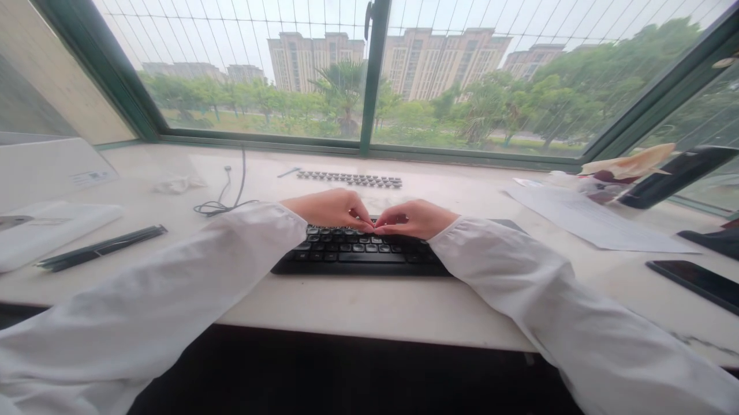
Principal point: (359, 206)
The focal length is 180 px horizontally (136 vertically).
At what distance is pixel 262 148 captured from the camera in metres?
0.76

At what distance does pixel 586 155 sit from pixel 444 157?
22.29 inches

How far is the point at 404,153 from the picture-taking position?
0.77 meters

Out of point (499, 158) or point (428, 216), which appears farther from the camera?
point (499, 158)

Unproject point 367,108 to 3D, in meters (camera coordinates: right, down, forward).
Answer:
(0.027, -0.449, 0.615)

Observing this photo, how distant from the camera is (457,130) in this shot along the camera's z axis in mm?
4849

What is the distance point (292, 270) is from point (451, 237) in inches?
8.17

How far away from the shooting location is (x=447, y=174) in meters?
0.64

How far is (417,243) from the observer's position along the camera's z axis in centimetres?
27.6

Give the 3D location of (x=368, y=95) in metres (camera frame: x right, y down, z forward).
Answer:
(0.030, -0.488, 0.593)

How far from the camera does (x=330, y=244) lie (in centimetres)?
26.4

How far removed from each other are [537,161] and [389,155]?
0.64 metres

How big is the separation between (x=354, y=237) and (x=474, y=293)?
0.18 m

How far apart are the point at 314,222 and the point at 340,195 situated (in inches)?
2.24

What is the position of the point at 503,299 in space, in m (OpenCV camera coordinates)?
(0.147, 0.126, 0.183)

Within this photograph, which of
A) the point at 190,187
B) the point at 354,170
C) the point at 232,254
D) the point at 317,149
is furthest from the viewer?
the point at 317,149

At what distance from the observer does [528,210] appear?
1.416 ft

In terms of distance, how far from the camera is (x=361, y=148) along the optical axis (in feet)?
2.42

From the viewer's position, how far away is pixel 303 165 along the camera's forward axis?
2.057ft

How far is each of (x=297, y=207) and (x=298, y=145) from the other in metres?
0.66

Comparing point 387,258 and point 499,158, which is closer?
point 387,258

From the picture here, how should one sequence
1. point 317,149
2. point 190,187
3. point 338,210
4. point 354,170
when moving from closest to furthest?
point 338,210 → point 190,187 → point 354,170 → point 317,149
